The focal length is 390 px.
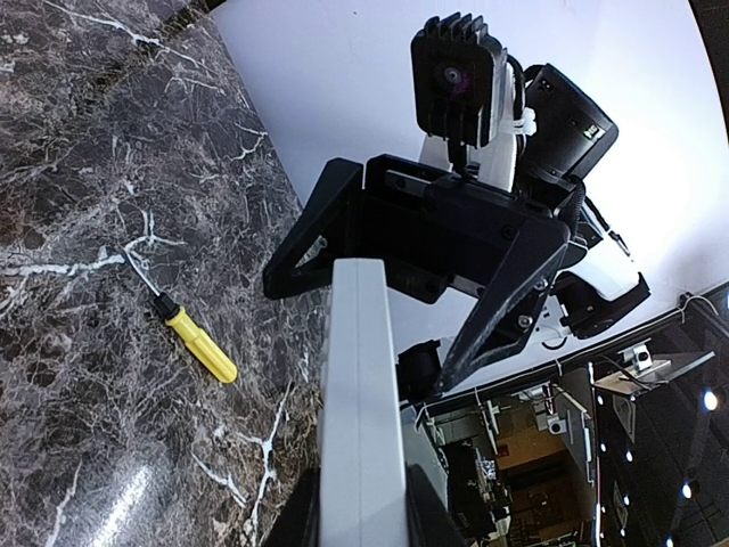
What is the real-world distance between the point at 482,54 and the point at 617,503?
595.8 cm

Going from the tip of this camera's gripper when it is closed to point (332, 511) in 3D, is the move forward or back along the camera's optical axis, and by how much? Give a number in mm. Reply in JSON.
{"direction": "back", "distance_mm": 20}

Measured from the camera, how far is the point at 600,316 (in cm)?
43.0

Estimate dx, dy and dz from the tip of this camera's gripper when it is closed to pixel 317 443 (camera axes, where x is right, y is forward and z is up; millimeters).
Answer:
(-47, 337, -144)

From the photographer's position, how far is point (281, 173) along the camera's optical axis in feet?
2.09

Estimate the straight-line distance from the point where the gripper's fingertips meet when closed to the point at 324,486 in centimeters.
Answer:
1.9

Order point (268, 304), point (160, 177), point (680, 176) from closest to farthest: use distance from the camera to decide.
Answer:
point (160, 177)
point (268, 304)
point (680, 176)

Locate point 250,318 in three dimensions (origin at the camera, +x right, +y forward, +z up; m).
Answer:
(-0.112, 0.404, -0.046)

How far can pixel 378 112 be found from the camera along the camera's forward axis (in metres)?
0.67

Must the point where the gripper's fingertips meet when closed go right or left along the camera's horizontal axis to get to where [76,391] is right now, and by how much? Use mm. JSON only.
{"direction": "left", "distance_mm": 169}

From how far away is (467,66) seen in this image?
0.435 feet

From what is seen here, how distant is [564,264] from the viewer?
0.28 metres

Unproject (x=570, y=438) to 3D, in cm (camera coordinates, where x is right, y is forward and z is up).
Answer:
(56.7, 86.2, -43.0)

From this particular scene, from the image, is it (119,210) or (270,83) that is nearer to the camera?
(119,210)

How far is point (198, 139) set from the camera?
0.42m

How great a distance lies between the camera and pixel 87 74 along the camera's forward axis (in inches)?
10.15

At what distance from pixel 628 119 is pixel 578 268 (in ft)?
1.65

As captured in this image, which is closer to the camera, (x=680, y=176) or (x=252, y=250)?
(x=252, y=250)

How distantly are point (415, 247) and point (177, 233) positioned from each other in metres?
0.23

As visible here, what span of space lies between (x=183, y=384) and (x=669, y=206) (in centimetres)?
91.0

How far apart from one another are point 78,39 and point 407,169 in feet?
1.08

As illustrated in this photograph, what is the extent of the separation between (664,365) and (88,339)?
3.366 feet

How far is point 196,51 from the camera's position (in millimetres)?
473

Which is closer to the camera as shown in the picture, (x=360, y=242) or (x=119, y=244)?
(x=360, y=242)

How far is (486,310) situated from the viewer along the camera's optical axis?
0.13 m

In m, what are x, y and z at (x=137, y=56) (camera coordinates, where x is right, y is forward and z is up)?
(-0.239, 0.336, 0.239)

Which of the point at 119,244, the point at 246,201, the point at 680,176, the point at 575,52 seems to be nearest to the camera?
the point at 119,244
